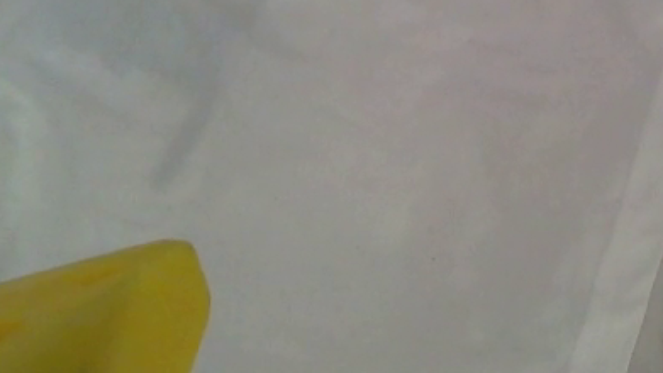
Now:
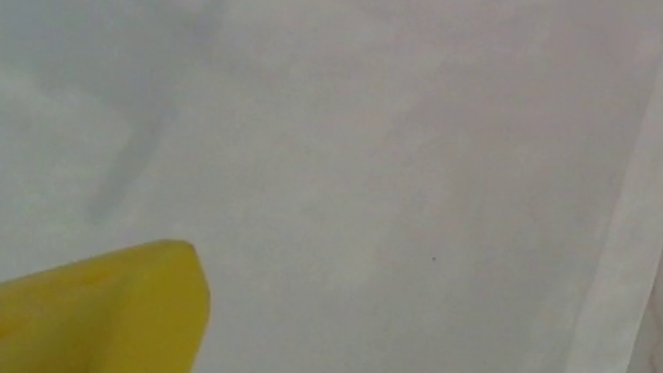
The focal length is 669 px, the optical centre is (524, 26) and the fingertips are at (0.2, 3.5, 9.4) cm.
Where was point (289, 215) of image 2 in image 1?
[329, 183]
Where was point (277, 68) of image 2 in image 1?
[315, 48]
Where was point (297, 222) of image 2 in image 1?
[336, 189]
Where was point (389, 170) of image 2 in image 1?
[418, 139]
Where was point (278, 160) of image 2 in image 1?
[318, 132]
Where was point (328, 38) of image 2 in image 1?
[361, 19]
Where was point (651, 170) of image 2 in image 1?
out of view
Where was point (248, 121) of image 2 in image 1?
[290, 96]
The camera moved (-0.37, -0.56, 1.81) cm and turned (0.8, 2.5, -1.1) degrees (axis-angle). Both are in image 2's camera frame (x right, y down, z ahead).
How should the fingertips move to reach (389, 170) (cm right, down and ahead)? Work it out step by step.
Same point in image 1: (418, 139)
Lens distortion: small
With the camera's turn undone = (418, 139) rotated by (-0.8, -2.5, 1.1) degrees = (385, 147)
Parallax in y = 147 − 170 = -23 px
Pixels from centre = 147 − 26 = 121 px
Depth = (focal length × move down − pixels from centre × move ahead) / parallax = (669 × (-0.56) − 121 × 1.81) / (-23) = (-374.64 − 219.01) / (-23) = -593.65 / (-23) = 25.8 cm
Right of the camera = (x − centre x) × depth / focal length = (389 − 524) × 25.8 / 669 = -5.2 cm
Down from the camera = (y − centre y) × depth / focal length = (170 − 26) × 25.8 / 669 = 5.6 cm
From the fingertips = (right, down, depth) − fingertips = (-5.2, 5.6, 25.8) − (0.2, 3.5, 9.4) = (-5.4, 2.1, 16.4) cm
If I closed now, would that point be between the fingertips? no
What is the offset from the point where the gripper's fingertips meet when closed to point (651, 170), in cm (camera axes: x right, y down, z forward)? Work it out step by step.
Same point in image 1: out of view, so can't triangulate
Depth ≈ 25.0 cm
Right of the camera = (x − centre x) × depth / focal length = (651 − 524) × 25.0 / 669 = 4.7 cm
Down from the camera = (y − centre y) × depth / focal length = (170 − 26) × 25.0 / 669 = 5.4 cm
From the fingertips = (right, down, depth) − fingertips = (4.7, 5.4, 25.0) − (0.2, 3.5, 9.4) = (4.5, 1.9, 15.6) cm
If I closed now, would that point be between the fingertips? no
